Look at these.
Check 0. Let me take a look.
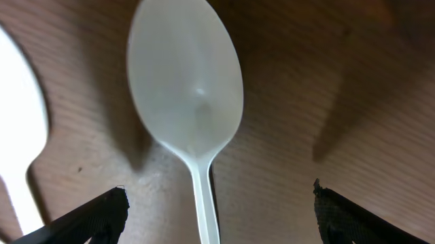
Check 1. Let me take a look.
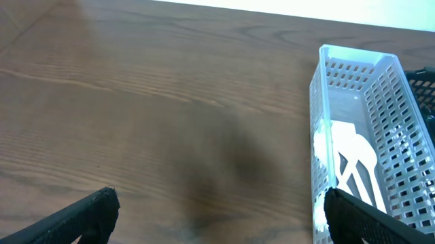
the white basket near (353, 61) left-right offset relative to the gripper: right: 9.3 in
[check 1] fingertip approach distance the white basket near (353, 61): 12.8 in
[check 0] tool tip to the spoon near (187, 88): 1.9 in
